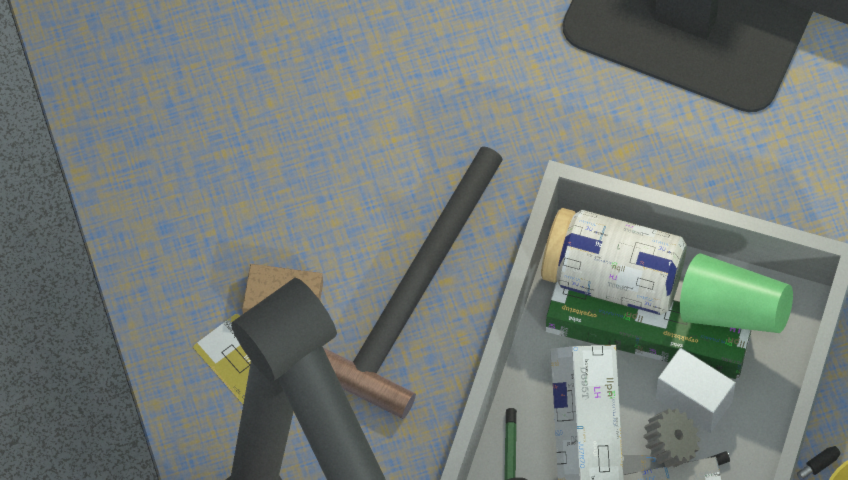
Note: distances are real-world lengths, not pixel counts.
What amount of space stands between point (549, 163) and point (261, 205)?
0.933 ft

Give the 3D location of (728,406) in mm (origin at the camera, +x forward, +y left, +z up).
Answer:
(3405, -283, -155)

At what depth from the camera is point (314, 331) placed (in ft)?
8.74

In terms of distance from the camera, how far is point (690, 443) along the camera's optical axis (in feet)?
10.92

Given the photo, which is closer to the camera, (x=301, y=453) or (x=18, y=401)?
(x=301, y=453)

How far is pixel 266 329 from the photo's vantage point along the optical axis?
2.65 metres

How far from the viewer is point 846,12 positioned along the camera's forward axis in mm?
3458

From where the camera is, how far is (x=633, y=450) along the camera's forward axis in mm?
3394

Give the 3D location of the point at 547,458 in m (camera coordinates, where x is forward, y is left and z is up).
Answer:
(3.392, -0.114, -0.202)

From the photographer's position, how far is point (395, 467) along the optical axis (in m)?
3.39

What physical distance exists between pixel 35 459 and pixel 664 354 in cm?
114.8

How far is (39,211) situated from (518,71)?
1.06 metres

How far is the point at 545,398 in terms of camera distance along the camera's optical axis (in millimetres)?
3417

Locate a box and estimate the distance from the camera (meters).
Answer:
[646,331], 3.402 meters

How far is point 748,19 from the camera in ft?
11.72

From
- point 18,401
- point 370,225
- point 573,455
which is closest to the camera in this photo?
point 573,455

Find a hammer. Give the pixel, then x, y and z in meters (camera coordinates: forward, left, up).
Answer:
[411,293], at (3.440, 0.012, -0.050)

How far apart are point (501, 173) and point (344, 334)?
0.22m
